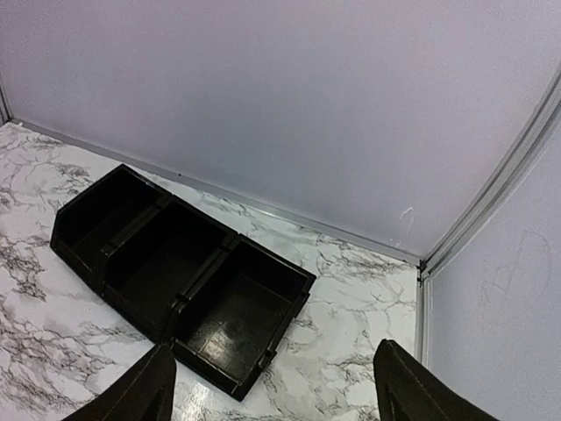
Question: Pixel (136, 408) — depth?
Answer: 0.065 metres

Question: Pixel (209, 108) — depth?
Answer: 0.478 metres

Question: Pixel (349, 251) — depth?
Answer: 0.524 metres

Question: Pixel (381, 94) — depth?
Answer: 0.382 metres

